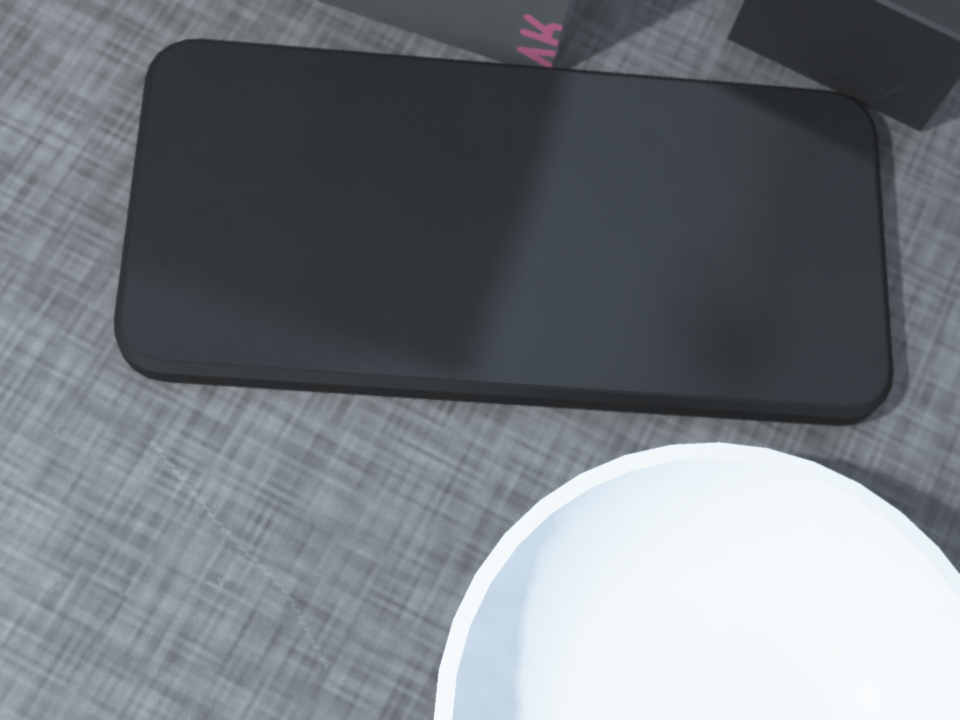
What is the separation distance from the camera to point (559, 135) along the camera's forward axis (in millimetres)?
321

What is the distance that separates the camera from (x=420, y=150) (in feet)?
1.04

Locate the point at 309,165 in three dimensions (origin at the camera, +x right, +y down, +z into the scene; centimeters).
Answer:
(-3.4, -3.9, 31.3)

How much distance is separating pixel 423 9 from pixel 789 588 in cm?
14.0

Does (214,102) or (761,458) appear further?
(214,102)

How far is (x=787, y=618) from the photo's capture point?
0.29 m

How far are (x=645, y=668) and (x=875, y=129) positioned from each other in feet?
0.42

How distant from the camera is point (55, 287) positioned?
0.31 meters

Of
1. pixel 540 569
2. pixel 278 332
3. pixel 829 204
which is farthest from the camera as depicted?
pixel 829 204

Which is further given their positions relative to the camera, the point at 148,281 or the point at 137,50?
the point at 137,50

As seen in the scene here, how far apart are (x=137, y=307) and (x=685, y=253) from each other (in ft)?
0.36

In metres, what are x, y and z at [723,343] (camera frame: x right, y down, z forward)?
(0.048, -0.003, 0.308)

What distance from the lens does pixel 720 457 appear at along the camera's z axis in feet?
0.91

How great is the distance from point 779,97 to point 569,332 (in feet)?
0.24

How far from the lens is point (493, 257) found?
31.0 centimetres

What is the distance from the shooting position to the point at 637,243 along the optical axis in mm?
314

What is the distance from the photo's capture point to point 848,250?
0.32m
